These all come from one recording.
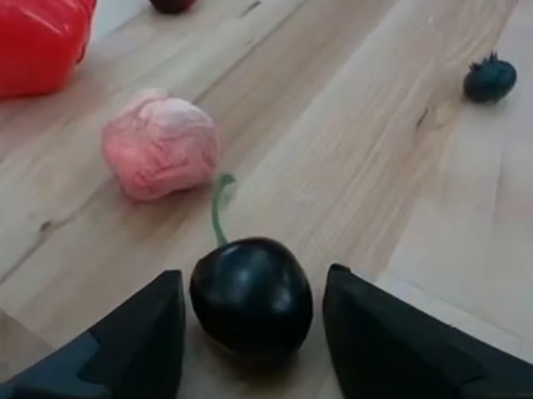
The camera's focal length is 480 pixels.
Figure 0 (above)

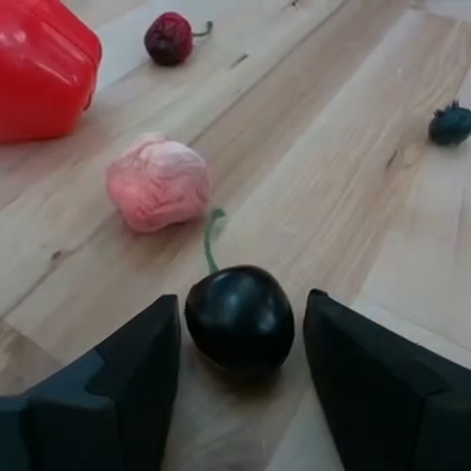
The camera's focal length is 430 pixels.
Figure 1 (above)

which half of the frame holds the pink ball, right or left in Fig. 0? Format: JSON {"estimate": "left"}
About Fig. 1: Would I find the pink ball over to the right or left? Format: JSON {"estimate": "left"}
